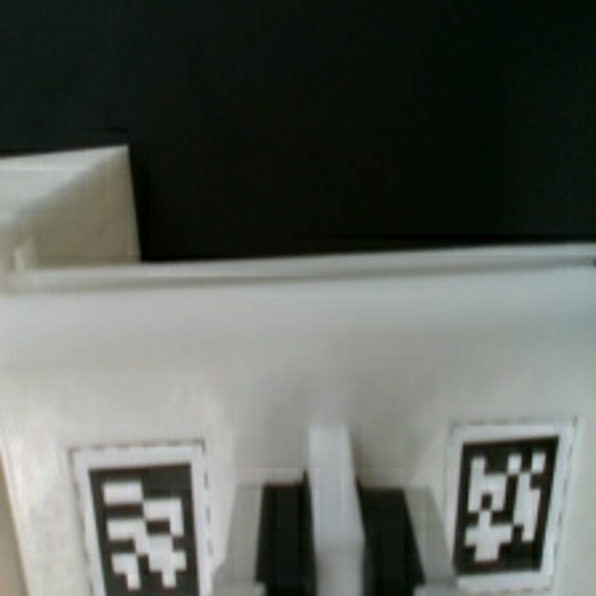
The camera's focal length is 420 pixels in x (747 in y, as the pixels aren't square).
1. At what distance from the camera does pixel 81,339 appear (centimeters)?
Estimated at 10.1 cm.
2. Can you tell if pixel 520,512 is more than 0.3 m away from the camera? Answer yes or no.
No.
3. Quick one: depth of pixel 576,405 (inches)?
The camera is 4.3 in from pixel 576,405.
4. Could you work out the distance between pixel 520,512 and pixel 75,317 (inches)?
It's about 4.7 in.
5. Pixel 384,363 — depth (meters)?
The depth is 0.105 m.
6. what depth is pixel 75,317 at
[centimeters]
Around 10.0 cm.
